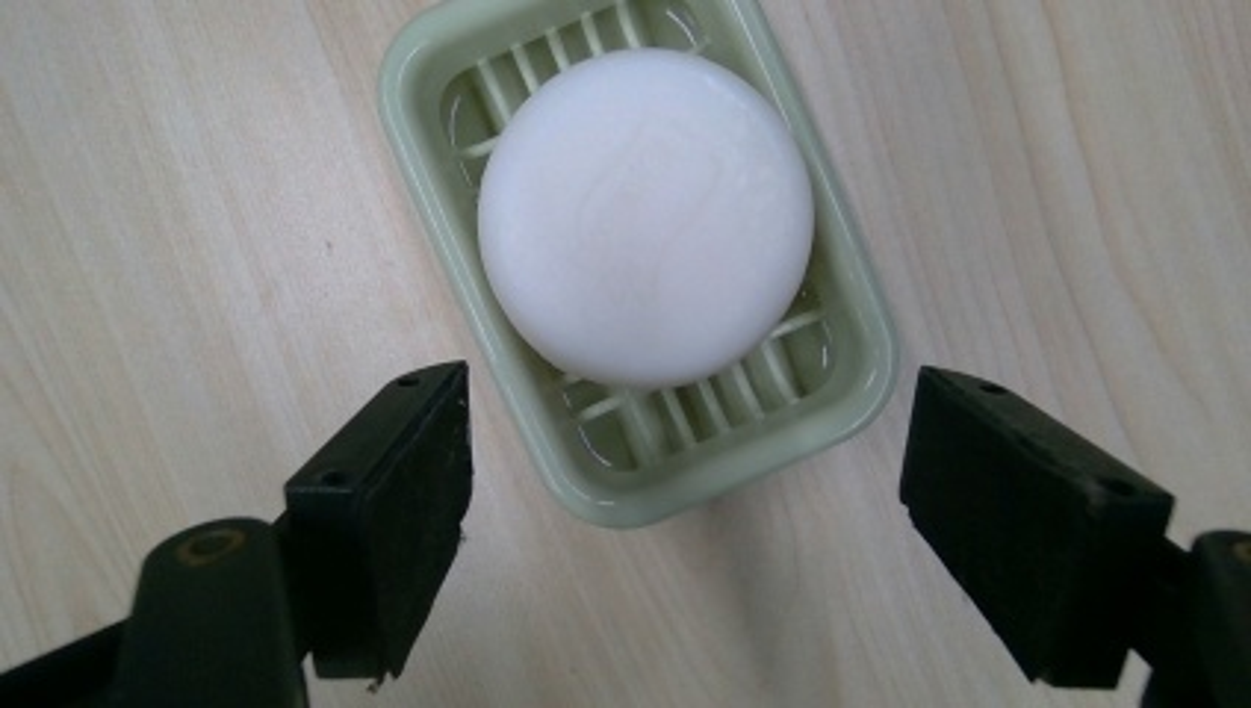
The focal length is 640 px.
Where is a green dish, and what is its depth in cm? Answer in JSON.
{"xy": [848, 387], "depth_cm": 14.3}
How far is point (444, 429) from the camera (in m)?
0.08
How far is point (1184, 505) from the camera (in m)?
0.17
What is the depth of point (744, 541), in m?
0.17
